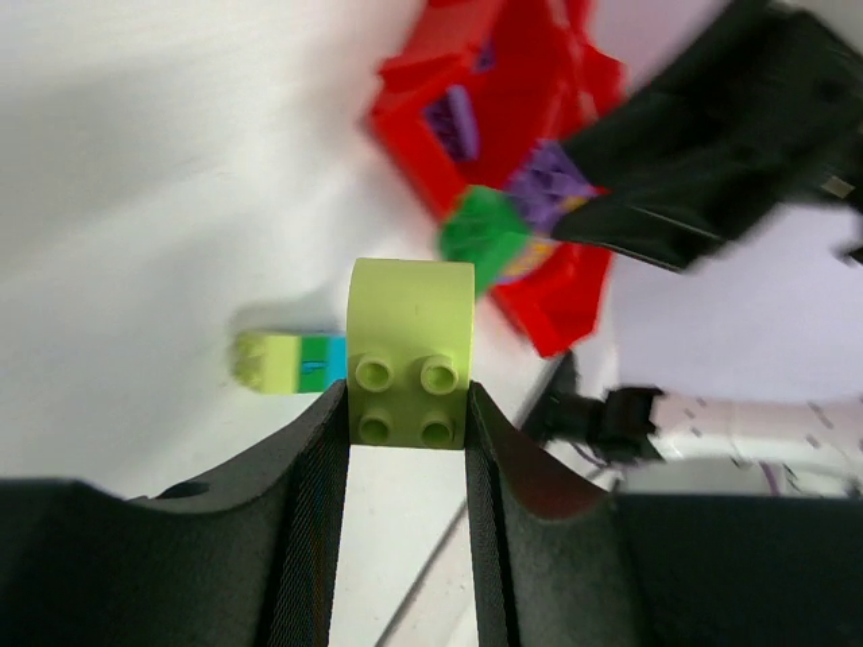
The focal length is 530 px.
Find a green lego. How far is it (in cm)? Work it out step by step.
Position in the image: (409, 306)
Opposite edges: (404, 446), (413, 262)
Size in the image = sqrt((413 - 404)**2 + (446 - 262)**2) = 184 px
Real size ~ 4.9 cm
Depth = focal length * real size / size in the image = 530 * 4.9 / 184 = 14.1 cm
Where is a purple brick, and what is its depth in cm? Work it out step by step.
Position in the image: (541, 188)
Opposite edges: (518, 209), (574, 164)
Size in the image = sqrt((574 - 518)**2 + (209 - 164)**2) = 72 px
Real size ~ 3.1 cm
Depth = focal length * real size / size in the image = 530 * 3.1 / 72 = 22.8 cm
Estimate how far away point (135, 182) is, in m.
0.241
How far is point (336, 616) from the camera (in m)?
0.384
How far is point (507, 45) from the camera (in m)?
0.440
